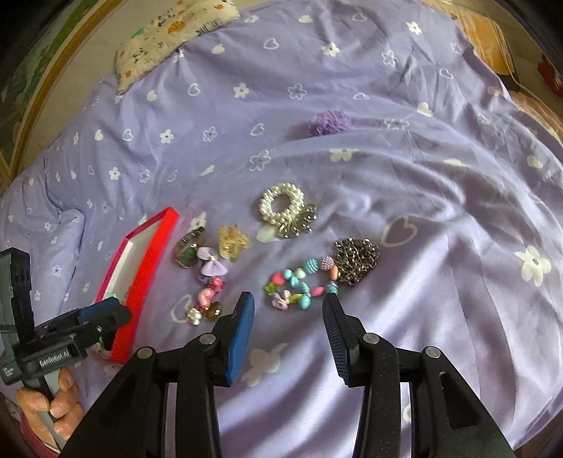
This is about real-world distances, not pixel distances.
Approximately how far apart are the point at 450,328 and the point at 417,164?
0.585 feet

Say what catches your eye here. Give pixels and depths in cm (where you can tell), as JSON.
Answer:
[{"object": "colourful bead bracelet", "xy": [302, 283]}, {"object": "purple scrunchie", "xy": [326, 121], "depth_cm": 31.1}, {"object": "patterned pillow", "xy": [168, 31]}, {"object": "purple bedspread", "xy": [440, 197], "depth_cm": 17.7}]

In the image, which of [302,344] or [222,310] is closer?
[302,344]

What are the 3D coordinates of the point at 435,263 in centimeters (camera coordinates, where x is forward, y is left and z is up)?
(13.4, -11.2, -1.6)

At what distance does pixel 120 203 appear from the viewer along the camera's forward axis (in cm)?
54.5

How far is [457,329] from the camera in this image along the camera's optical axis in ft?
0.348

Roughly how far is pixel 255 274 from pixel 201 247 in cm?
8.8

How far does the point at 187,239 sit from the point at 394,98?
501 millimetres

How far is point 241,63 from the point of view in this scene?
392mm

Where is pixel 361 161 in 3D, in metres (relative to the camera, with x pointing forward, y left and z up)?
(0.237, -0.090, 0.096)

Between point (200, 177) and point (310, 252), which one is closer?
point (310, 252)

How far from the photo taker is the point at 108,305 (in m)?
0.175

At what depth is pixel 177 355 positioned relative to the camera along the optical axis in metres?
0.070

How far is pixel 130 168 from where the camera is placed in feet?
1.708

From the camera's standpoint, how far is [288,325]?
163 millimetres

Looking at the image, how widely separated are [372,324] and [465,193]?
6.74 inches

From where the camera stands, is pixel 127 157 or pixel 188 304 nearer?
pixel 188 304

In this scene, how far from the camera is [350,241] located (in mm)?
191
